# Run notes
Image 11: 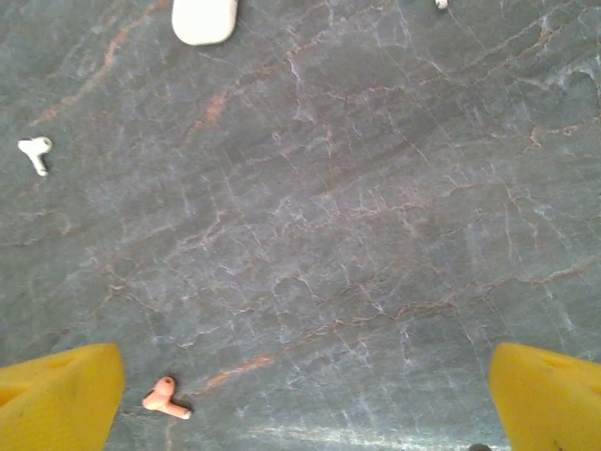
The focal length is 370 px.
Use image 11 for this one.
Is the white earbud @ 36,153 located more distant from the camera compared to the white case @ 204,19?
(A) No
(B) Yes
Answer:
B
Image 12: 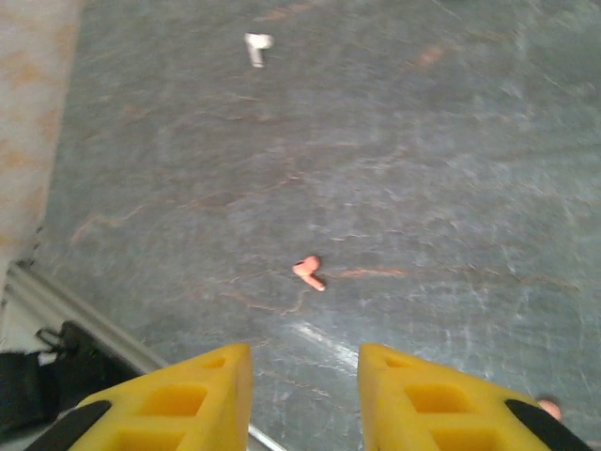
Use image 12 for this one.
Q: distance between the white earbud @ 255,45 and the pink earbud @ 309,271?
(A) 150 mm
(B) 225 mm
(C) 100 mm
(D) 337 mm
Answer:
B
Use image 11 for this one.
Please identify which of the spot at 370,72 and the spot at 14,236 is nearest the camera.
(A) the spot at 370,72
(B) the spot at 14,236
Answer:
A
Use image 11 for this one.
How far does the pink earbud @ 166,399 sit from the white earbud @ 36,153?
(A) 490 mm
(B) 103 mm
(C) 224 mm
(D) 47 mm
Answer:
C
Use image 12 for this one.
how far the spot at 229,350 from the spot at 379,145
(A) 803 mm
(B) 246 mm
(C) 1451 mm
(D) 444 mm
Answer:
B
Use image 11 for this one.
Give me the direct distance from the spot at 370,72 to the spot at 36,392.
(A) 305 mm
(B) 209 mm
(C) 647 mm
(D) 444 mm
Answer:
B
